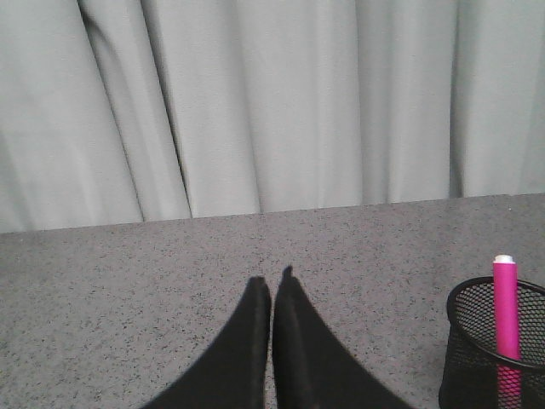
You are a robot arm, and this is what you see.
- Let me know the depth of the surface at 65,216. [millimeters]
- Approximately 628 millimeters.
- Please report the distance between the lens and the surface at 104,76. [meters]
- Approximately 0.554 meters.
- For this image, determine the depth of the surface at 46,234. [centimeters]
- Approximately 61.3 centimeters.
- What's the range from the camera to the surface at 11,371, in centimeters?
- Approximately 39.2 centimeters.
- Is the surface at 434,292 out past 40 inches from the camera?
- No.
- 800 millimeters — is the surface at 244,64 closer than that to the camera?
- Yes.
